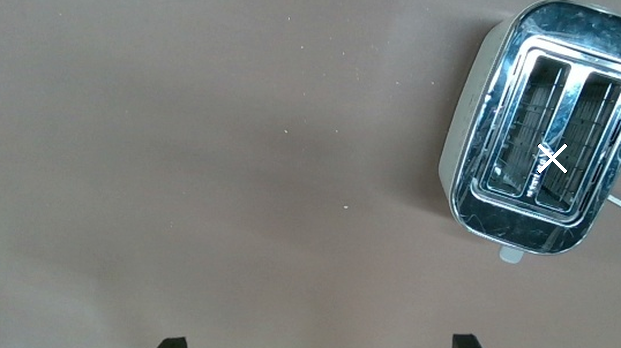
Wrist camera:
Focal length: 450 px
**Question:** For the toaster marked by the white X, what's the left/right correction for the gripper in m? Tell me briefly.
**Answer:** Looks like 0.214 metres to the right.

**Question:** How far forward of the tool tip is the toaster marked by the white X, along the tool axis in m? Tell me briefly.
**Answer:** 0.283 metres forward.

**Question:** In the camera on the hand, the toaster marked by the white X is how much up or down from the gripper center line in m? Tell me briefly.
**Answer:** It's 0.050 metres up.

